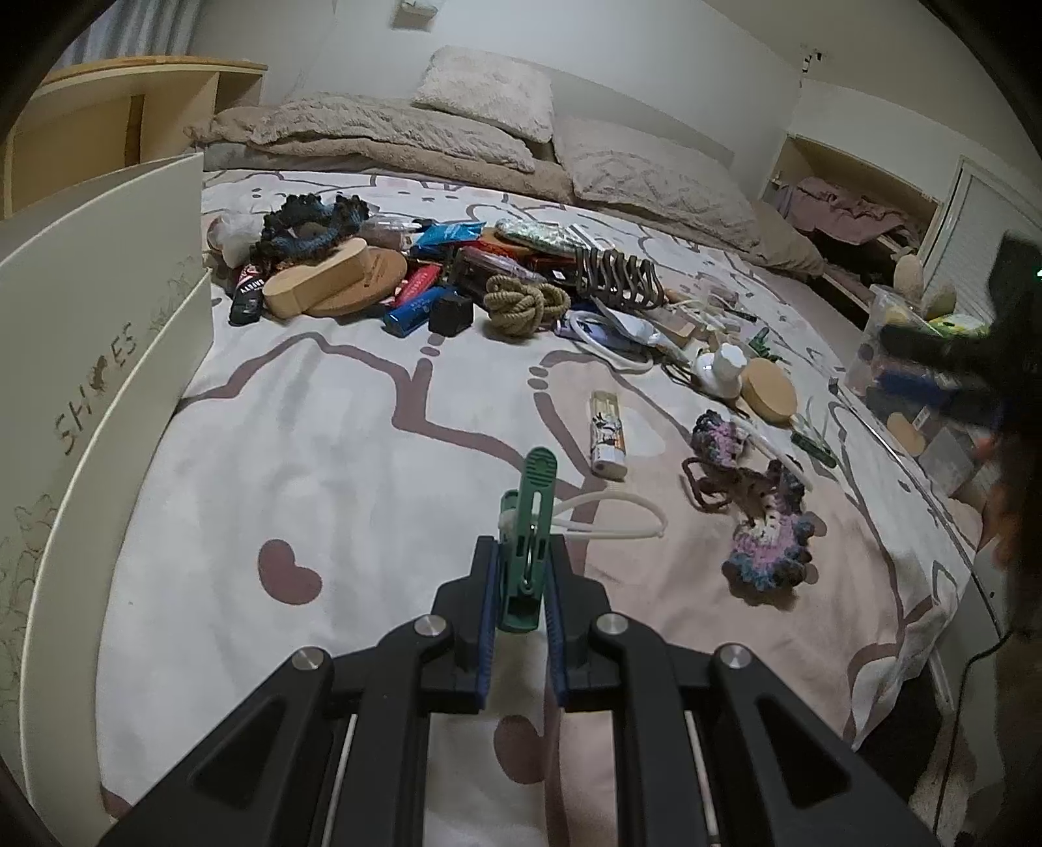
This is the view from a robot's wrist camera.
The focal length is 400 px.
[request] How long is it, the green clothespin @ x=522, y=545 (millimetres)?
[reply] Looks like 53 mm.
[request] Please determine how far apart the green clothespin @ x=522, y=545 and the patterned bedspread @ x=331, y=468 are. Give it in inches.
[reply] 4.2 in
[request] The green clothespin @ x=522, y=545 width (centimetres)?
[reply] Just about 1.4 cm.
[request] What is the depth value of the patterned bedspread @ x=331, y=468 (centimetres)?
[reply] 16.7 cm from the camera.
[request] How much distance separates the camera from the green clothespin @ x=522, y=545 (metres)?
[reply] It's 0.105 m away.
